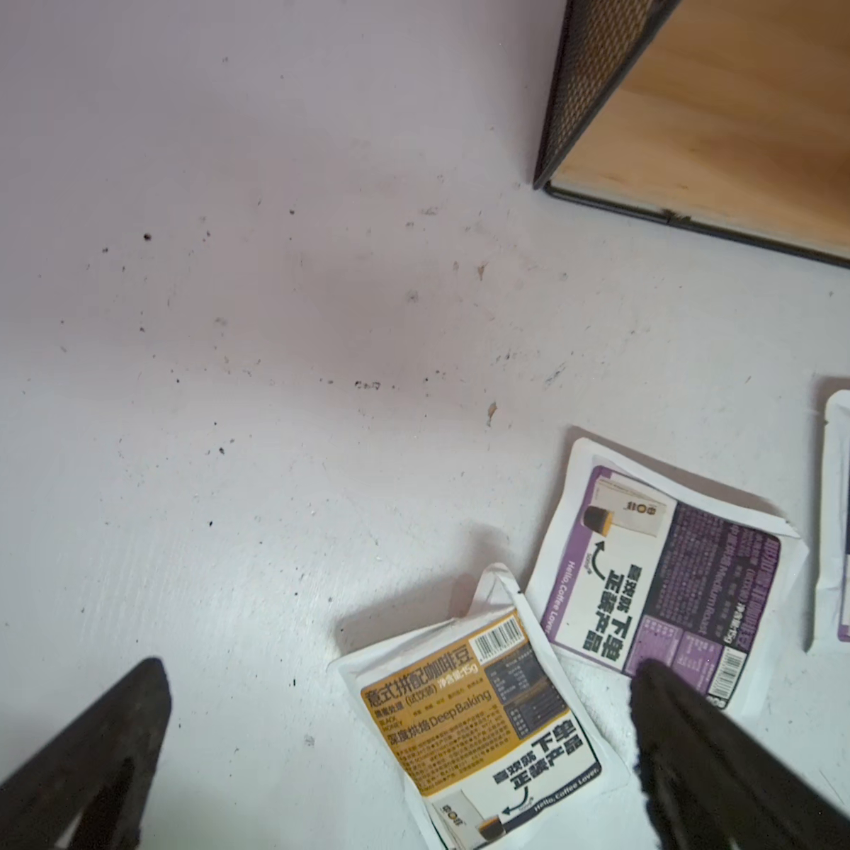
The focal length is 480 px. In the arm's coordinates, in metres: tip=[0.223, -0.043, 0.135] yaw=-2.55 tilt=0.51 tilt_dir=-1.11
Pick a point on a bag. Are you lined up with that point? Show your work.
Bag: at (462, 692)
Where the gripper would land: (376, 543)
Gap right in the image ≈ 0.037 m
Gap up in the image ≈ -0.058 m
Image right, in the arm's axes = (cos(yaw), sin(yaw)) = (cos(-2.55), sin(-2.55)) = (-0.830, -0.558)
Image up, in the arm's axes = (-sin(yaw), cos(yaw)) = (0.558, -0.830)
Move = gap right × image right + gap up × image up = 0.037 × (-0.830, -0.558) + (-0.058) × (0.558, -0.830) = (-0.063, 0.027) m
Goal = tip + move = (0.223, -0.043) + (-0.063, 0.027) = (0.160, -0.016) m
Length of the move = √((-0.063)² + 0.027²) = 0.069 m
Lined up (within 0.02 m)? 0.069 ≥ 0.02, so no
